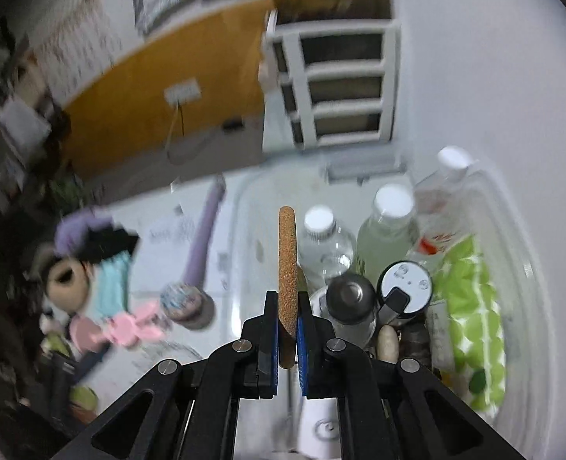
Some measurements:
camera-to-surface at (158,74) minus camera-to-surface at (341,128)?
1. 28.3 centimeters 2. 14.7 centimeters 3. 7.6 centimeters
1
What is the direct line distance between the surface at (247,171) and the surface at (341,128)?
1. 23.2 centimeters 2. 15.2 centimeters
1
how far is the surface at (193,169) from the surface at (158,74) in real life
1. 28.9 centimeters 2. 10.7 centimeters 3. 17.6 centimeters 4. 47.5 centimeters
4
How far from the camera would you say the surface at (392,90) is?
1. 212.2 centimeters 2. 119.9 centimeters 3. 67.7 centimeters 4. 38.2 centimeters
4
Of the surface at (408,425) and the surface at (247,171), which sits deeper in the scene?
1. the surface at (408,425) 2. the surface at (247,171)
2
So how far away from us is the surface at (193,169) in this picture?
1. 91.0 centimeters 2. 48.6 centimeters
1
